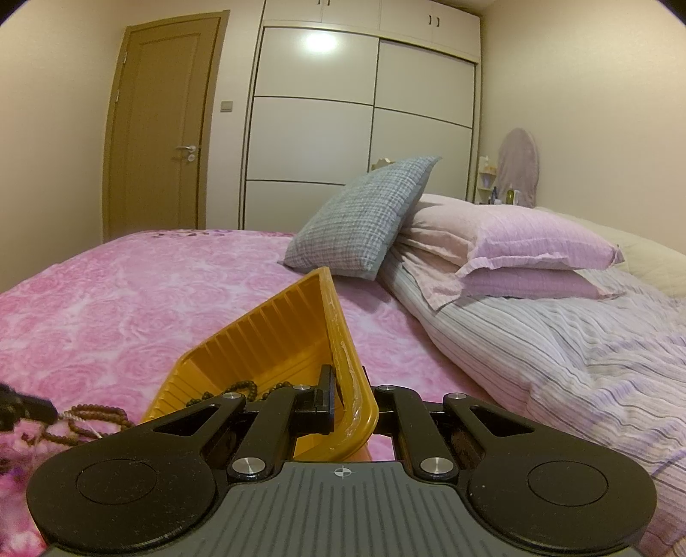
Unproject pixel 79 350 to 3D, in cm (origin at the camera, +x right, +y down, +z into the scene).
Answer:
(-39.1, 8.1, 35.3)

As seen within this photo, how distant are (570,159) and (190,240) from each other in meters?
1.938

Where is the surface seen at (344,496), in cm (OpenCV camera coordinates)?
(0.0, 3.4, 4.7)

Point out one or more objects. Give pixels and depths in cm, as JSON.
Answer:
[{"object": "door", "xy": [159, 146], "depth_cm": 184.3}, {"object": "grey checked cushion", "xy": [365, 219], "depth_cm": 68.9}, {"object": "striped quilt", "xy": [558, 351], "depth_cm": 29.1}]

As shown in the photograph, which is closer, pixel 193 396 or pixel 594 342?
pixel 193 396

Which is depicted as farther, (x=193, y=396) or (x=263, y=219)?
(x=263, y=219)

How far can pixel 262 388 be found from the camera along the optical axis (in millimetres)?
311

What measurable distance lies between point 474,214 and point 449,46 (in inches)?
94.33

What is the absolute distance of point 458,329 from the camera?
411mm

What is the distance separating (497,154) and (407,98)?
2.577 feet

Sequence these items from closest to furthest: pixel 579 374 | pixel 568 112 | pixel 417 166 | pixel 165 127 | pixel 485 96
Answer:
pixel 579 374, pixel 417 166, pixel 568 112, pixel 165 127, pixel 485 96

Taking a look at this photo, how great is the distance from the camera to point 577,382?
235mm

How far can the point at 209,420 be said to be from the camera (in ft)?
0.232

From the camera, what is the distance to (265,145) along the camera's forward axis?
6.619ft

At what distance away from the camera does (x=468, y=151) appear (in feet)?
7.375

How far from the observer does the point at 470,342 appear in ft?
1.247

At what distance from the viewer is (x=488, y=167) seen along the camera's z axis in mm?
2067

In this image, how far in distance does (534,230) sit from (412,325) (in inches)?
11.36
